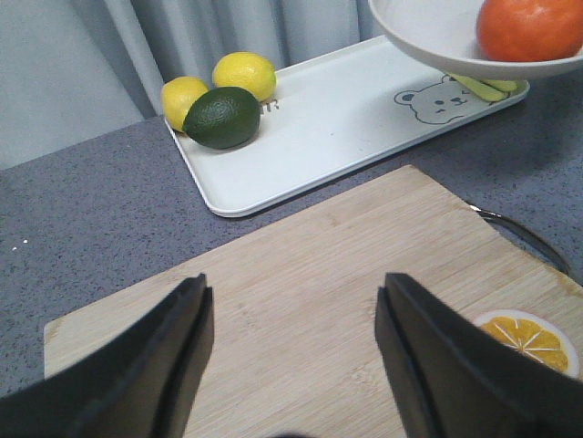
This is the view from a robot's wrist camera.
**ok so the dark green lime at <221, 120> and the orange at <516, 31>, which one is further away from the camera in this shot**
dark green lime

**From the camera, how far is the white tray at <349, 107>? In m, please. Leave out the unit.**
0.534

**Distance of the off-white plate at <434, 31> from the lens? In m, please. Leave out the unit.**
0.392

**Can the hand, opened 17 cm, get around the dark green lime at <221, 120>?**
yes

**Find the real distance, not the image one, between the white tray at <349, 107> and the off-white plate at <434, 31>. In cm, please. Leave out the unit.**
15.7

